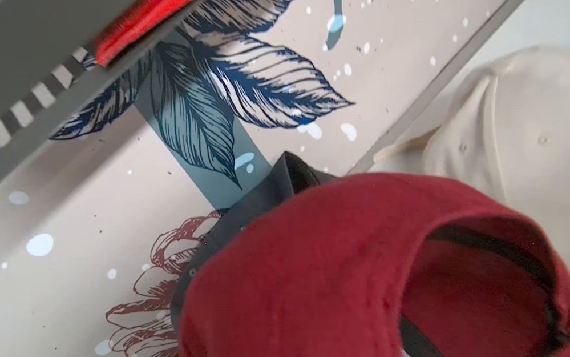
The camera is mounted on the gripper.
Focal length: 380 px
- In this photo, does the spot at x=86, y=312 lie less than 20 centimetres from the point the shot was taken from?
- No.
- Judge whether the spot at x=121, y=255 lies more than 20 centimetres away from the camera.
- Yes.
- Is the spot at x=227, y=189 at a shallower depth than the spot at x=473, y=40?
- Yes.
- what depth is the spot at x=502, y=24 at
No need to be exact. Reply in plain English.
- Roughly 58 centimetres from the viewpoint.
